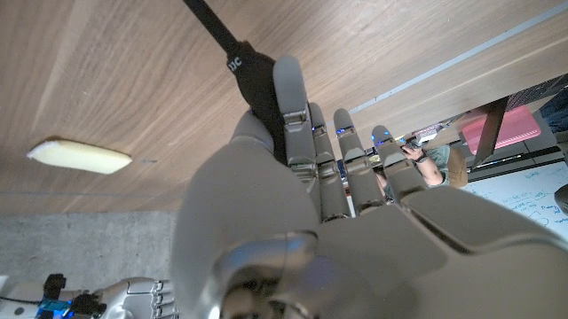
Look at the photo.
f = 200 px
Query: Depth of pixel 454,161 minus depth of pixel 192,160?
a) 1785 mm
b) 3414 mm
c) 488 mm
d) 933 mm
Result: d
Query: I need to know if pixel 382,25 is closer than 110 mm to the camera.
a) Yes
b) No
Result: b
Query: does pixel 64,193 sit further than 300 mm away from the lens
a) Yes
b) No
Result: a
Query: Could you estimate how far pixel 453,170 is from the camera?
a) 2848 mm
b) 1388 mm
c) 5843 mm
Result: b
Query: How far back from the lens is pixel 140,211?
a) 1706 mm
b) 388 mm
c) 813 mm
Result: c
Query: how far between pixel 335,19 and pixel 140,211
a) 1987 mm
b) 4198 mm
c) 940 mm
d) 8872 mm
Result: c
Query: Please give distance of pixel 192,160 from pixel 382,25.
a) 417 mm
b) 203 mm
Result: a
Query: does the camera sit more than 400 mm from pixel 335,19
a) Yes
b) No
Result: b
